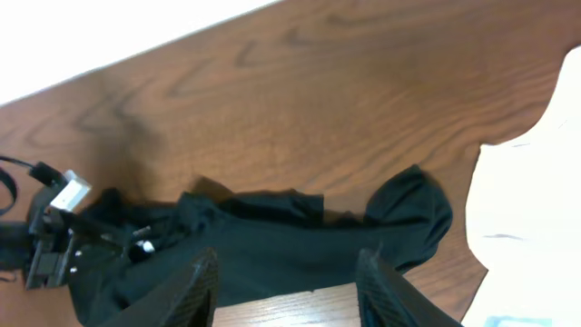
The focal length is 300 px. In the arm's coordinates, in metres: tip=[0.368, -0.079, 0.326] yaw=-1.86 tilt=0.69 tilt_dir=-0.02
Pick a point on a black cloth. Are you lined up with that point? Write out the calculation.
Black cloth: at (287, 253)
Spot straight below the gripper: (339, 240)
Gap right in the image ≈ -0.074 m
Gap up in the image ≈ -0.019 m
Image right, in the arm's axes = (cos(yaw), sin(yaw)) = (cos(-1.86), sin(-1.86)) = (-0.285, -0.958)
Image up, in the arm's axes = (-sin(yaw), cos(yaw)) = (0.958, -0.285)
Move = gap right × image right + gap up × image up = -0.074 × (-0.285, -0.958) + (-0.019) × (0.958, -0.285) = (0.003, 0.076) m
Goal = tip + move = (0.368, -0.079) + (0.003, 0.076) = (0.371, -0.003) m
Distance to move = √(0.003² + 0.076²) = 0.076 m
Lined up (within 0.02 m)? 0.076 ≥ 0.02, so no
